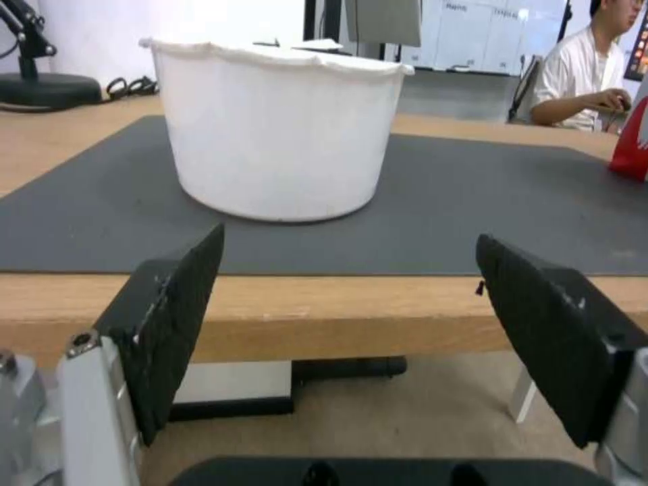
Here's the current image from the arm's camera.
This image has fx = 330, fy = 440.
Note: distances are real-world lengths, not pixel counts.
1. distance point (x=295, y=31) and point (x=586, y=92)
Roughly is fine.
1.88 m.
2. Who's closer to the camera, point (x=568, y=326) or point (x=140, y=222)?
Point (x=568, y=326).
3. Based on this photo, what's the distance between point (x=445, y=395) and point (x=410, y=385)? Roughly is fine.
0.13 m.
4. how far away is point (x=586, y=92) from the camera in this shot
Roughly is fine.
1.82 m.
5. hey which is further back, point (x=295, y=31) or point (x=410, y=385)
Point (x=410, y=385).
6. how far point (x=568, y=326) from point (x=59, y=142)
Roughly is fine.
0.51 m.
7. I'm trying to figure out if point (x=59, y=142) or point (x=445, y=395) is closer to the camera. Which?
Point (x=59, y=142).
